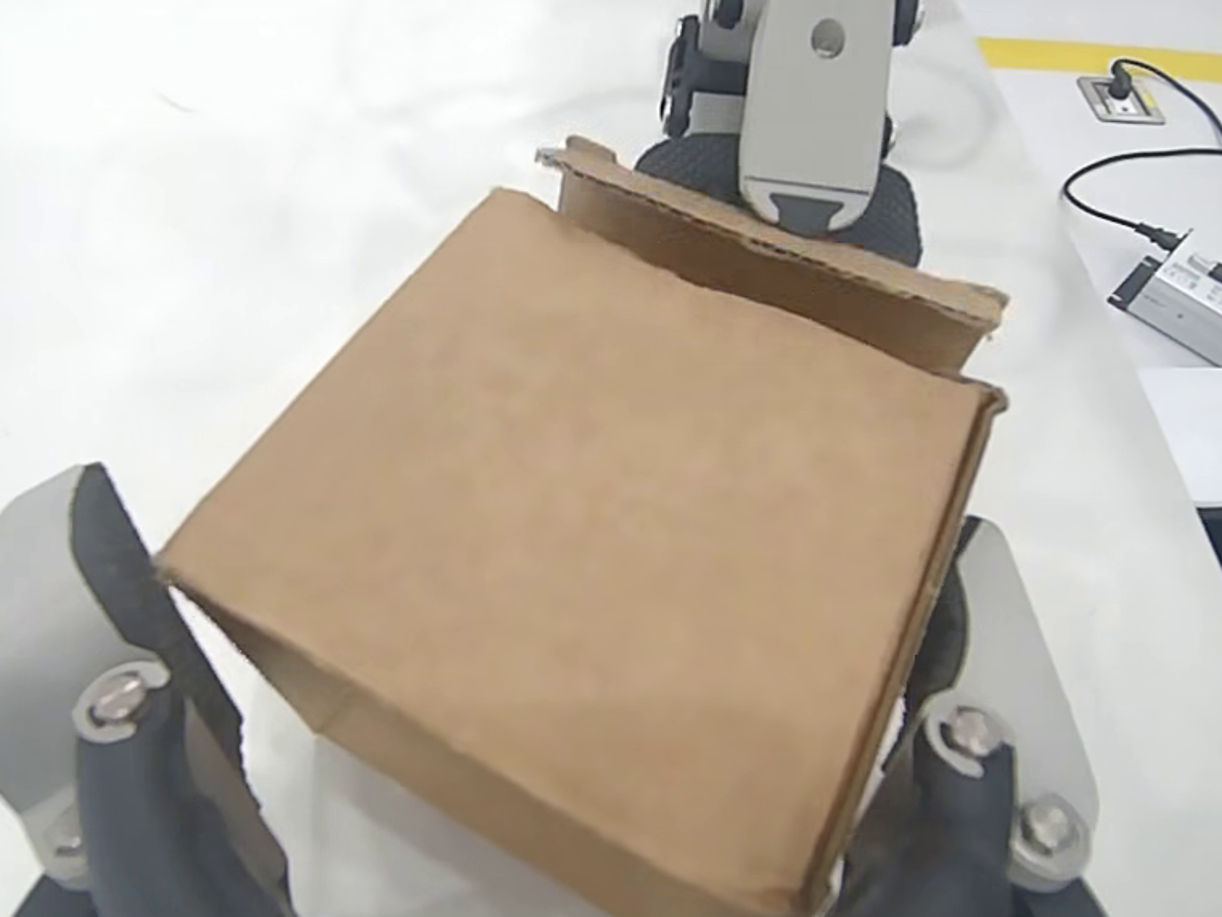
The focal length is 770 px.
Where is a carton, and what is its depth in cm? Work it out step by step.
Position in the image: (606, 496)
Edge pixels: (280, 416), (917, 650)
Size in pixels = √((917 - 280)² + (650 - 416)²) = 679 px
Actual size ≈ 8.9 cm
Distance from the camera = focal length × actual size / size in pixels = 770 × 8.9 / 679 = 10.1 cm
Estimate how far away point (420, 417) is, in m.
0.107
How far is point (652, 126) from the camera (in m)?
0.268
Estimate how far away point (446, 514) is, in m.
0.098
